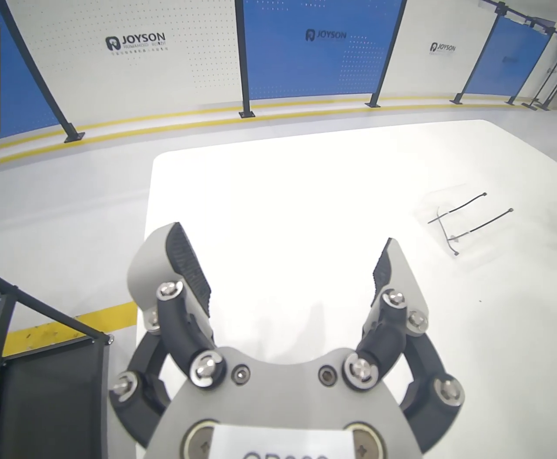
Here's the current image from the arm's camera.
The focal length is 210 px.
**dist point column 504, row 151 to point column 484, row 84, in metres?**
roughly 3.256 m

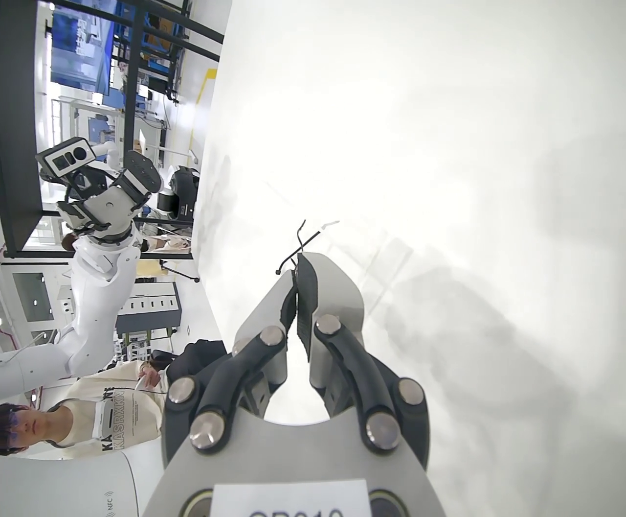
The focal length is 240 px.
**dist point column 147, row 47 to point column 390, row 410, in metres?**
roughly 4.843 m

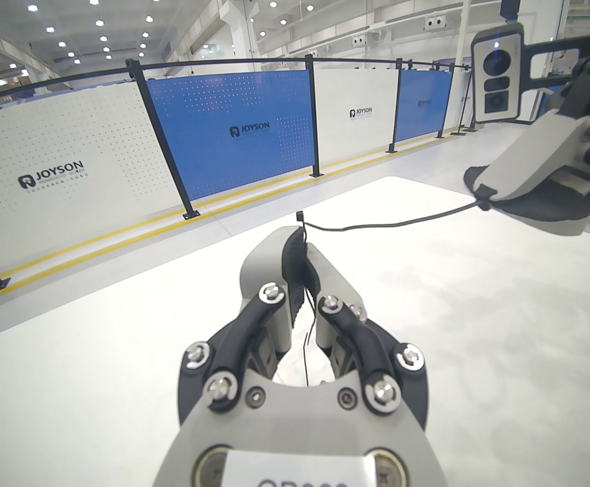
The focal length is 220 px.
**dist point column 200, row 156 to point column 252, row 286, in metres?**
roughly 2.023 m

